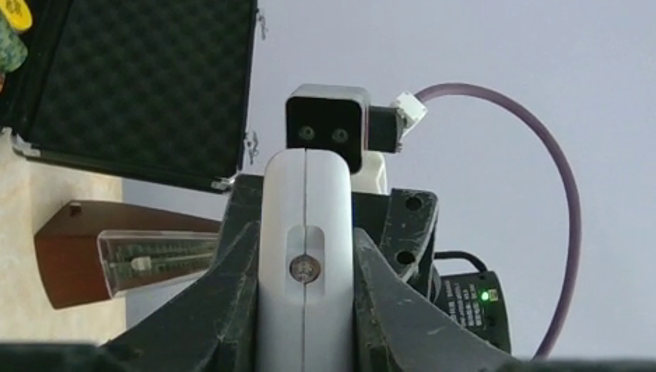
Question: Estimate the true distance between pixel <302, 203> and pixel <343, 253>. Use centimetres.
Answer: 1.2 centimetres

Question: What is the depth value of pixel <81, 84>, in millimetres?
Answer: 582 millimetres

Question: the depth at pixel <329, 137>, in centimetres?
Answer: 31.6 centimetres

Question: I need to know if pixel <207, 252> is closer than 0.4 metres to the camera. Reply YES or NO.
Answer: NO

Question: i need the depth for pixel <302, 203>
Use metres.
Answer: 0.114 metres

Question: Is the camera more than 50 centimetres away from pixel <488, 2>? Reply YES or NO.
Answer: YES

